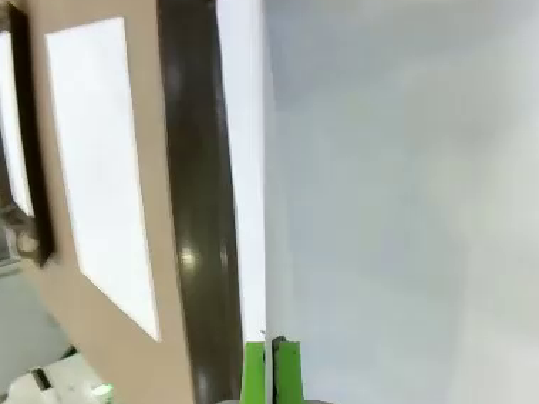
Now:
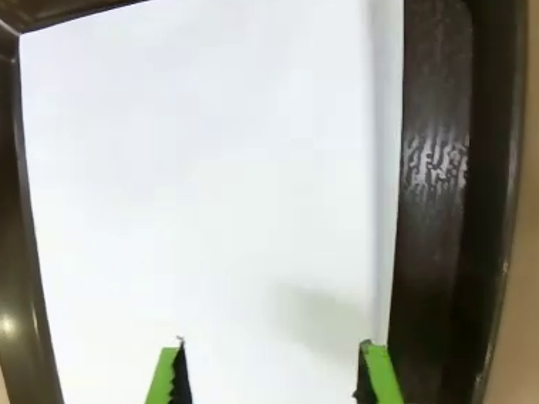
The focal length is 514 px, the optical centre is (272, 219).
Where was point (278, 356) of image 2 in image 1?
[487, 335]
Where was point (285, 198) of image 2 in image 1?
[517, 168]
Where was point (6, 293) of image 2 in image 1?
[194, 237]
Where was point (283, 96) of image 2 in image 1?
[522, 56]
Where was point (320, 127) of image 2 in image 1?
out of view
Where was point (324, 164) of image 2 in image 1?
out of view
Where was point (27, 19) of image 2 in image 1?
out of view
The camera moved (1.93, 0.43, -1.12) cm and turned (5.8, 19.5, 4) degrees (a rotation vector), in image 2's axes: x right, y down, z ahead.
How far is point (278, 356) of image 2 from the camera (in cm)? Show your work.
In image 1: (487, 335)
Lens distortion: too large to triangulate
Estimated depth: about 21.0 cm
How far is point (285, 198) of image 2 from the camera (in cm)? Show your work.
In image 1: (517, 168)
Lens distortion: too large to triangulate
Estimated depth: about 19.2 cm
